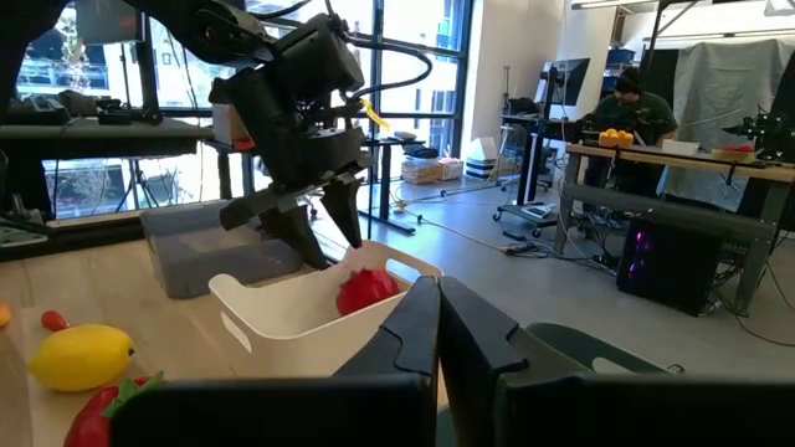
[request] Which horizontal direction must the lemon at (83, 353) itself travel to be centred in the picture?
[reply] Right
[request] hey, in this photo is the lemon on the left or right side of the white basket at (291, 339)?
[reply] Left
[request] If the gripper moves 7cm forward, will its fingertips undershoot the white basket at (291, 339)? (yes/no)
[reply] Yes
[request] Can you tell me whether moving the gripper 20cm forward would leave its fingertips short of the lemon? (yes/no)
[reply] No
